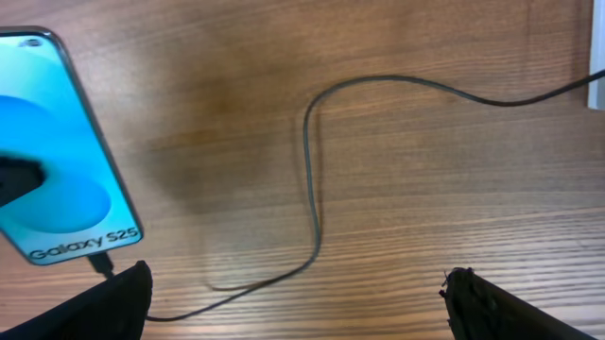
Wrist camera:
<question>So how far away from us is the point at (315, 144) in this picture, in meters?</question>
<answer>0.306 m.</answer>
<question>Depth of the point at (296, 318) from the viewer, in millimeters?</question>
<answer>351 mm.</answer>
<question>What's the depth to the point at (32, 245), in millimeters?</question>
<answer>188 mm.</answer>
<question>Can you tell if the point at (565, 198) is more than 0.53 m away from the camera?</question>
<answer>Nope.</answer>
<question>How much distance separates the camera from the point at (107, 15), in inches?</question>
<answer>11.9 in.</answer>
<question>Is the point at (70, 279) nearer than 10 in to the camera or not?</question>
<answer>Nope.</answer>
